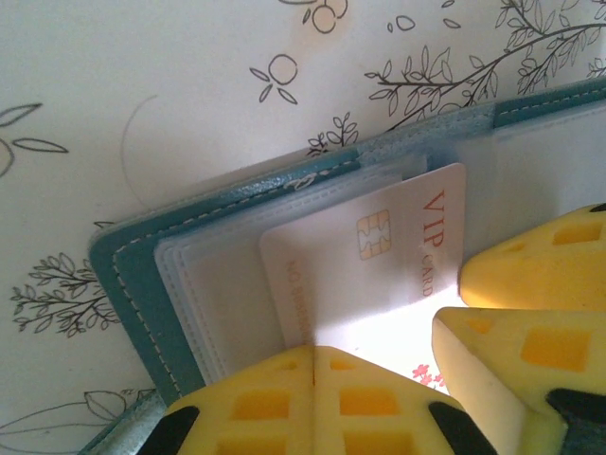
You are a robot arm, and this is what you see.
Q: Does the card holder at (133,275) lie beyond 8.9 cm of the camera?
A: No.
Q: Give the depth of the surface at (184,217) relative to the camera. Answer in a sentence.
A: It's roughly 7.1 cm from the lens.
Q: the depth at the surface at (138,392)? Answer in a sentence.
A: The camera is 8.3 cm from the surface at (138,392).
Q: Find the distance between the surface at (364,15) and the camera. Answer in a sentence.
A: It's 7.5 cm away.
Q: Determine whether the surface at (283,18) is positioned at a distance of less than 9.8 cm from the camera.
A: Yes.
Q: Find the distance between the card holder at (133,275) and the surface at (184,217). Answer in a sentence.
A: I'd say 1.5 cm.
